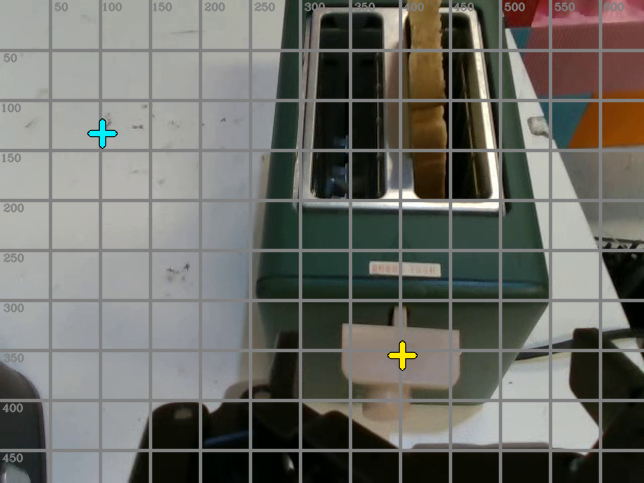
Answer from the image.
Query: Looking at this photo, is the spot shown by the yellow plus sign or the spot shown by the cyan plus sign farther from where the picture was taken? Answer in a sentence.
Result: The spot shown by the cyan plus sign is farther.
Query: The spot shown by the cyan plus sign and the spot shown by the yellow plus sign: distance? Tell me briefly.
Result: About 373 millimetres apart.
